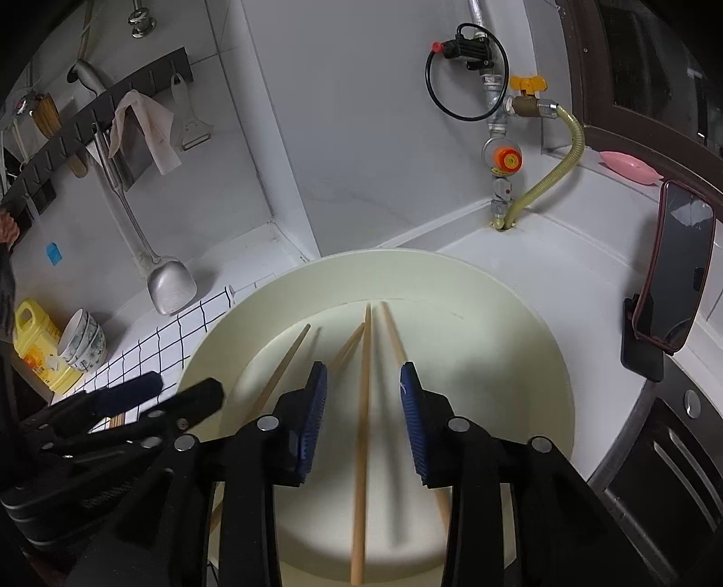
Is the surface at (563, 230) set back farther from the camera than the surface at (252, 393)?
yes
Need depth of the surface at (435, 430) from the camera.
7.8 centimeters
how far away is the surface at (338, 291) from the camera in this shot
28.4 centimeters
If I'm looking through this camera, how far away is the surface at (562, 310)?
25.4 centimeters
Work out which of the surface at (536, 221) and the surface at (326, 521) is closer to the camera.
the surface at (326, 521)
Give an estimate of the distance between the surface at (338, 291) and the surface at (326, 521).
21.2 centimeters
